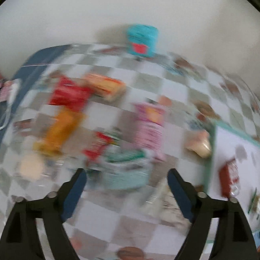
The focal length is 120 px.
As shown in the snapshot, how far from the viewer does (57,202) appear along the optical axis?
6.1 cm

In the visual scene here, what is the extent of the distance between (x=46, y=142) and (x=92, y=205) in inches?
5.11

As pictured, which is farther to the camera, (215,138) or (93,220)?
(215,138)

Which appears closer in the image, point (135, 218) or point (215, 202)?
point (215, 202)

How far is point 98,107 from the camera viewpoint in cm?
24.3

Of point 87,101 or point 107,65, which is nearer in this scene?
point 87,101

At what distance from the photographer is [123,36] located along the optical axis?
0.33m

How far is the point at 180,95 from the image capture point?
0.26m

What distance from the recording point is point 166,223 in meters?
0.15

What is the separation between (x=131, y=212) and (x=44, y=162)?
188mm

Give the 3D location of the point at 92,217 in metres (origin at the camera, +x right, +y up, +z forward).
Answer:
(-0.061, -0.142, 0.157)

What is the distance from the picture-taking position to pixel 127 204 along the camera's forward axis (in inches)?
6.67

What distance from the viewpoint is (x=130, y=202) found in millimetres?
170

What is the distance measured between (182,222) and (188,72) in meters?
0.35

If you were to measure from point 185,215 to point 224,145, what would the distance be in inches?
8.64

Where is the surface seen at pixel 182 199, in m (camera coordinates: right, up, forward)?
(0.039, -0.050, 0.073)

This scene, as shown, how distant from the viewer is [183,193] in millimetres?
74
